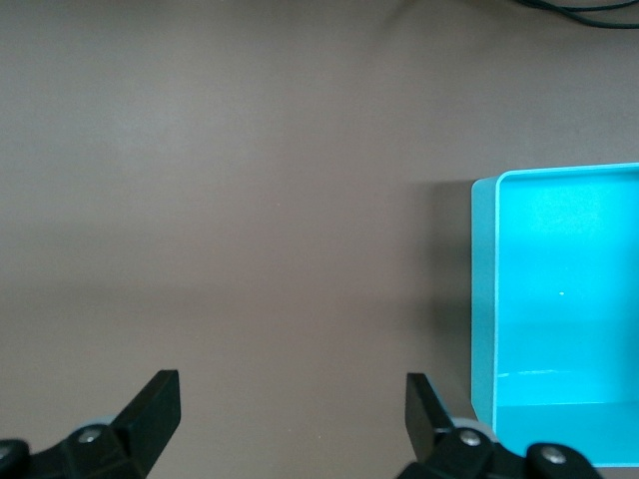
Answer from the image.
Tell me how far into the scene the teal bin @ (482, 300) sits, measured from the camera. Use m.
~0.437 metres

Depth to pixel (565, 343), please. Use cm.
~48.9 centimetres

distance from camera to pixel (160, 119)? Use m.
~0.470 metres

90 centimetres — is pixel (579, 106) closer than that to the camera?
Yes

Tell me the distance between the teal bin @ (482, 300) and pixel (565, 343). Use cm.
~15.2 centimetres

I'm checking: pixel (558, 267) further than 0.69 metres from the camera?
No

